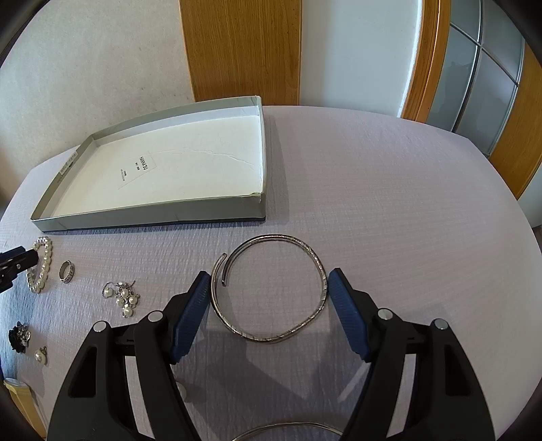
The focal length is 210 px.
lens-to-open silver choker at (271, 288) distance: 124 mm
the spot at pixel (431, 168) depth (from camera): 199 mm
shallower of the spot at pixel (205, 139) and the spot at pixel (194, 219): The spot at pixel (194, 219)
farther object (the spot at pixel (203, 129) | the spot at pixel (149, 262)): The spot at pixel (203, 129)
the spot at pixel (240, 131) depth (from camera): 232 mm
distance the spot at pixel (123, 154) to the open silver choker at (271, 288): 261 mm
